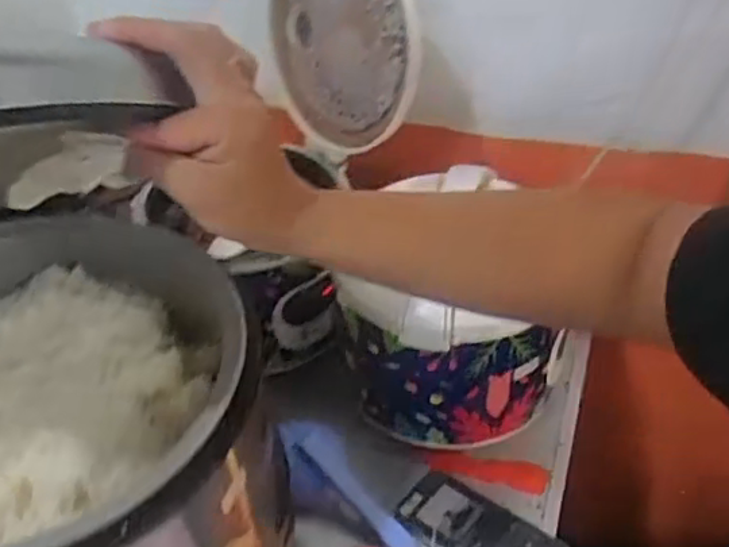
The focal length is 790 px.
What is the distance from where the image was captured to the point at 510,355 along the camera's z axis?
0.816 metres

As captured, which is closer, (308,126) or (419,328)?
(419,328)

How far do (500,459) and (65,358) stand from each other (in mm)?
482

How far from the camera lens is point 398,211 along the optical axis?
0.500 meters

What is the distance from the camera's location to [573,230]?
1.634 ft

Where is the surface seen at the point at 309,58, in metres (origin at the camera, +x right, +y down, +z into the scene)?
(-0.070, -0.268, 1.009)

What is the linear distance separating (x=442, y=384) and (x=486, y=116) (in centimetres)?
43.3

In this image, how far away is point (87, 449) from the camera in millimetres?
560

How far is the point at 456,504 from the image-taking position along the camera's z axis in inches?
32.25

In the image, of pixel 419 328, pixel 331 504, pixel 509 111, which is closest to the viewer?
pixel 419 328

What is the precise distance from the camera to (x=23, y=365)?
62.5 cm

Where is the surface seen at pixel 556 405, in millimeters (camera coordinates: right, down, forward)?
(214, 149, 889)

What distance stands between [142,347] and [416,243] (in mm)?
252

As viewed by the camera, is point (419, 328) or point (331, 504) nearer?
point (419, 328)

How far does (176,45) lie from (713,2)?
65.3 cm

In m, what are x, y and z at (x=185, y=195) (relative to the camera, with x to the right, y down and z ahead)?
(-0.104, -0.045, 0.457)

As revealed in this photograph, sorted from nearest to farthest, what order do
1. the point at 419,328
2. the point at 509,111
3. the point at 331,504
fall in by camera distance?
the point at 419,328 → the point at 331,504 → the point at 509,111

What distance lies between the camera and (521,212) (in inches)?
19.73

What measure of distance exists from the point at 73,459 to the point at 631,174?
74.2cm

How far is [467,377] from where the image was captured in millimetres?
793

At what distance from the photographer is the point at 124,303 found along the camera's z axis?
66.2cm

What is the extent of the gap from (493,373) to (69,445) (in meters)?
0.415
